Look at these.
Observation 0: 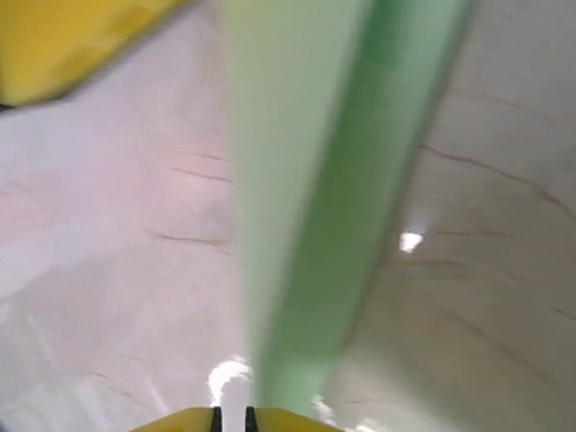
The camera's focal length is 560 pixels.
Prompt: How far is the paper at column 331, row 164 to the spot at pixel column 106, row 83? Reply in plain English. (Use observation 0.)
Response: The actual distance between the paper at column 331, row 164 and the spot at pixel column 106, row 83 is close to 6.6cm.

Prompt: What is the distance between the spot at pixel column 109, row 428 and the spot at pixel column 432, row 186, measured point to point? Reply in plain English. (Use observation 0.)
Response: A straight line from the spot at pixel column 109, row 428 to the spot at pixel column 432, row 186 would be 16.1cm long.

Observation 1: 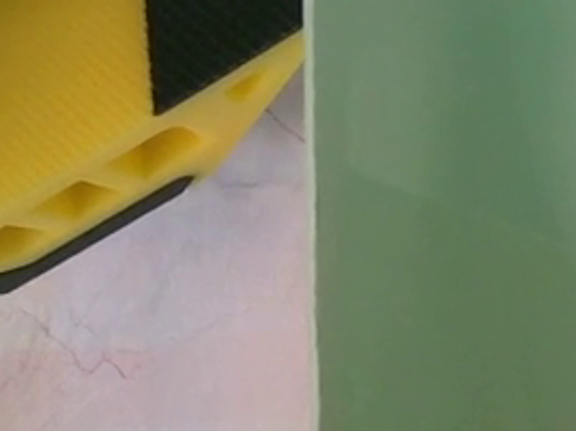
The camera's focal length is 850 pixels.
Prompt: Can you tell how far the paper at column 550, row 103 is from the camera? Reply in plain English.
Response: From the viewpoint of this photo, the paper at column 550, row 103 is 7.8cm away.

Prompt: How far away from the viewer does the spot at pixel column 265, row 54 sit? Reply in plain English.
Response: Seen from the camera, the spot at pixel column 265, row 54 lies at a depth of 8.8cm.

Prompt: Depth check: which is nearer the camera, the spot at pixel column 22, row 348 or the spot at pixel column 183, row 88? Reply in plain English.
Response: Out of the spot at pixel column 22, row 348 and the spot at pixel column 183, row 88, closest to the camera is the spot at pixel column 183, row 88.

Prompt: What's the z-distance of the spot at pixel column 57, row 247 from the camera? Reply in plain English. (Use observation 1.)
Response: Along the camera's viewing axis, the spot at pixel column 57, row 247 is 11.5cm out.

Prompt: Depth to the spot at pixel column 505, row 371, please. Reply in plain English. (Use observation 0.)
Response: From the lens, the spot at pixel column 505, row 371 is about 8.7cm away.

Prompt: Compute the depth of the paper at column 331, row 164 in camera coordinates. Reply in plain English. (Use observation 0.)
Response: The camera sees the paper at column 331, row 164 at a depth of 9.6cm.

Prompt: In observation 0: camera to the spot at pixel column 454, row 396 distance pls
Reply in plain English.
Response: From where the picture was taken, the spot at pixel column 454, row 396 is about 9.4cm away.

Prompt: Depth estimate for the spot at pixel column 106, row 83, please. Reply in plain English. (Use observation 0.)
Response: The z-distance from the camera to the spot at pixel column 106, row 83 is 13.1cm.

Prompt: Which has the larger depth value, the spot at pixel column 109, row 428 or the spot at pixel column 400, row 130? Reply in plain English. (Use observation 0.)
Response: Depth comparison of the spot at pixel column 109, row 428 and the spot at pixel column 400, row 130: the farther is the spot at pixel column 109, row 428.

